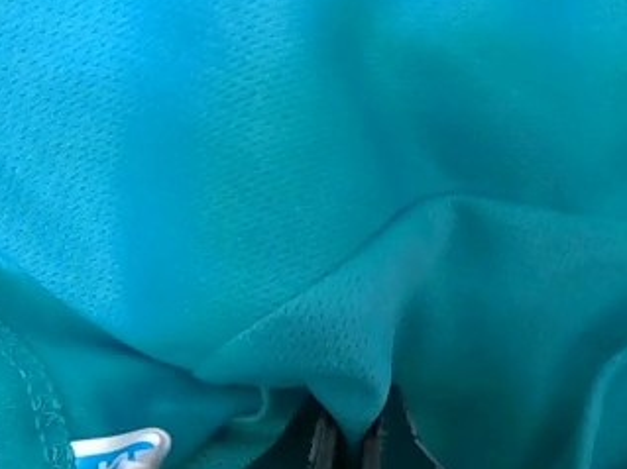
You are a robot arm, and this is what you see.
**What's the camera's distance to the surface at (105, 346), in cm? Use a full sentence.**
The z-distance from the camera to the surface at (105, 346) is 13.1 centimeters.

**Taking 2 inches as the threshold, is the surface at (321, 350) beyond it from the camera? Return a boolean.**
true

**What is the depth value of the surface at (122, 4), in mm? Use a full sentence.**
The surface at (122, 4) has a depth from the camera of 114 millimeters.

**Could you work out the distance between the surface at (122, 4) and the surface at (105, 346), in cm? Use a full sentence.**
The actual distance between the surface at (122, 4) and the surface at (105, 346) is close to 5.4 centimeters.

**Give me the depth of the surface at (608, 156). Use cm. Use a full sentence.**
Along the camera's viewing axis, the surface at (608, 156) is 13.1 centimeters out.

